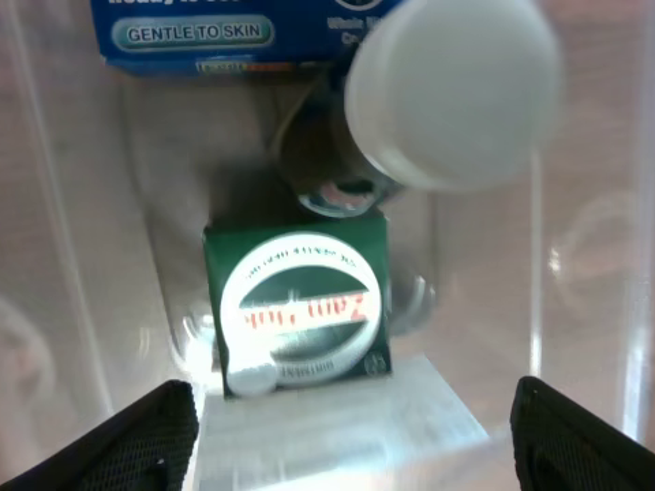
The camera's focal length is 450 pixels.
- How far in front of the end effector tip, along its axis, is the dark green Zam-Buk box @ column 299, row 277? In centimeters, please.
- The approach depth from the fingertips to the dark green Zam-Buk box @ column 299, row 277 is about 5.6 centimeters.
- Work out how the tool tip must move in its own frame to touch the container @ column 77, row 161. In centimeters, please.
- Measured from the fingertips in gripper coordinates, the container @ column 77, row 161 lies 9.3 centimeters to the left, 3.1 centimeters up and 8.2 centimeters forward.
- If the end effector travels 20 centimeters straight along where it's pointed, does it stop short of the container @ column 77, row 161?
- nope
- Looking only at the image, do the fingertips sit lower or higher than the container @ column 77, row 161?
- In the image, the fingertips appear lower than the container @ column 77, row 161.
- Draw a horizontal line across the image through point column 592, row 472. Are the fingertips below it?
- Nope.
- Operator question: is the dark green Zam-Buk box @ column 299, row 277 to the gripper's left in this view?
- yep
